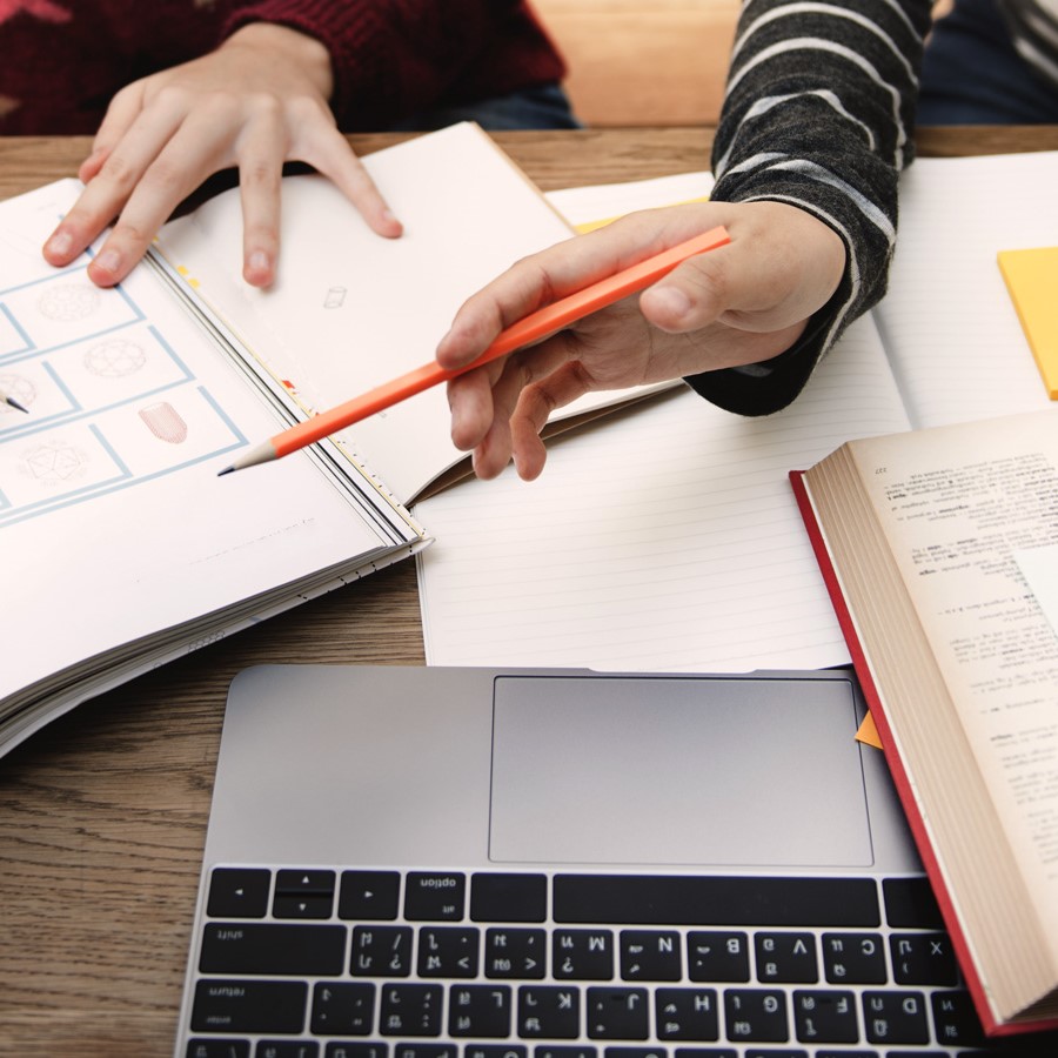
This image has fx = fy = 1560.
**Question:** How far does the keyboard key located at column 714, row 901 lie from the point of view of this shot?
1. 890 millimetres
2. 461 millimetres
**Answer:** 2. 461 millimetres

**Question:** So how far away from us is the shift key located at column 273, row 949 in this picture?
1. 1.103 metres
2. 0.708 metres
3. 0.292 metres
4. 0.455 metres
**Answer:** 4. 0.455 metres

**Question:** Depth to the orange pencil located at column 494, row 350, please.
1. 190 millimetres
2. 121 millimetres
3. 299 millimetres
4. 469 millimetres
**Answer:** 4. 469 millimetres

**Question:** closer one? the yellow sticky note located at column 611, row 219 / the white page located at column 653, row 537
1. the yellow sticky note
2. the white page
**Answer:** 2. the white page

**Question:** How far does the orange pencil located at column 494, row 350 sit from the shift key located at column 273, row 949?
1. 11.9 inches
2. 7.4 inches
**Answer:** 2. 7.4 inches

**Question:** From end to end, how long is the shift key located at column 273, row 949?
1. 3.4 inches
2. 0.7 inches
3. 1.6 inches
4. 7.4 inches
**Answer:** 3. 1.6 inches

